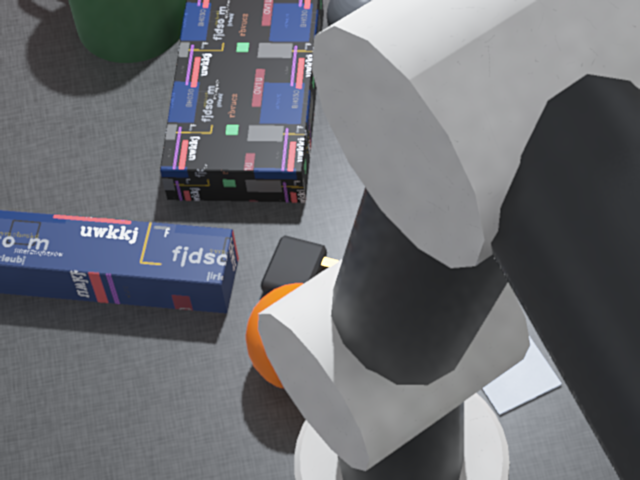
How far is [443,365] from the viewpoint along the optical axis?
84.7 centimetres

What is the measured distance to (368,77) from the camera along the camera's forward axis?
58.8cm

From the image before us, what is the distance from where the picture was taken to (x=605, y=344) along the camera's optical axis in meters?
0.545

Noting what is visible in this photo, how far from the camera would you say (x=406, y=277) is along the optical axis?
2.392ft

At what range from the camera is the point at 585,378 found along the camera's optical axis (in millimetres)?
555

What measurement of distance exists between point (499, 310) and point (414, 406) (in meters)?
0.068

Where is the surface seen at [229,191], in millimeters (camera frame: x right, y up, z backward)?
(-64, 34, -1187)

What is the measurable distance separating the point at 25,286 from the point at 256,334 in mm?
184

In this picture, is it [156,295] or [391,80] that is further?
[156,295]

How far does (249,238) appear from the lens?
3.867 feet

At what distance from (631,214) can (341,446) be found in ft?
1.284

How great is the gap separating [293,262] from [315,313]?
27.9cm

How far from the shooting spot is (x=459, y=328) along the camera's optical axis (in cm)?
78.4

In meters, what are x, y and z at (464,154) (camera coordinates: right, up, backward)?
(0.048, 0.029, -0.561)

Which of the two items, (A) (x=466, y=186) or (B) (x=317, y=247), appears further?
(B) (x=317, y=247)

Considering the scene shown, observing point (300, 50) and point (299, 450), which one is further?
point (300, 50)

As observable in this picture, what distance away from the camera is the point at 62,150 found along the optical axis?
1.235 metres
